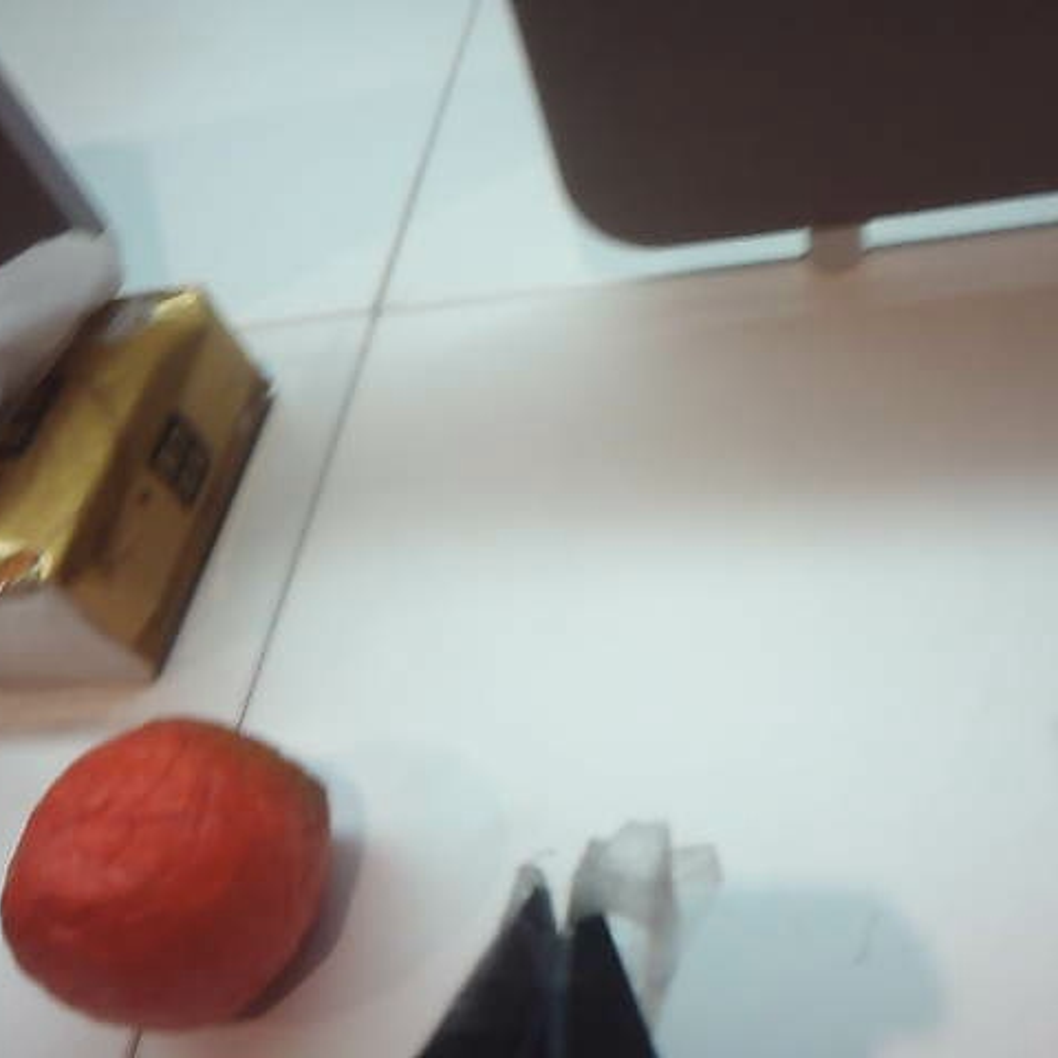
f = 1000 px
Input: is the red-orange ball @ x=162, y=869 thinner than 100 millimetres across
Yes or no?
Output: Yes
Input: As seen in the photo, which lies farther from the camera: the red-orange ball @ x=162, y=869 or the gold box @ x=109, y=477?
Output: The gold box
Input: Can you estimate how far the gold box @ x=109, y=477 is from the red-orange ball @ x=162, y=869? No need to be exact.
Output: 0.15 metres
